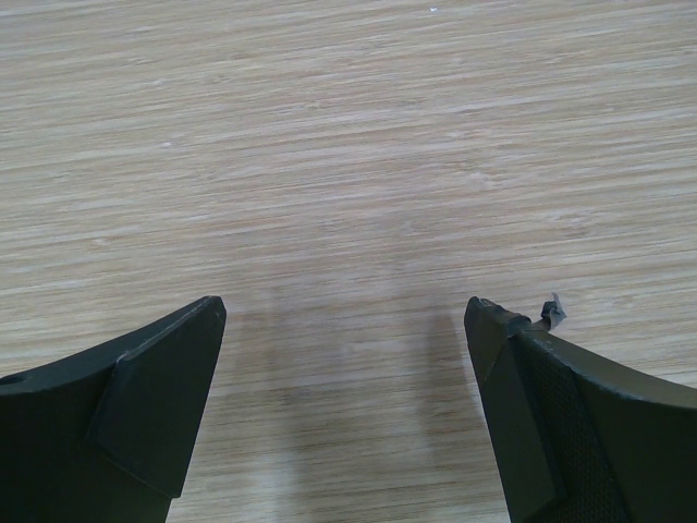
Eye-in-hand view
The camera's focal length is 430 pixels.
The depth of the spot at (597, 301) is 18 centimetres.
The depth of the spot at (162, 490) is 11 centimetres.
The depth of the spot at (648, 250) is 18 centimetres.
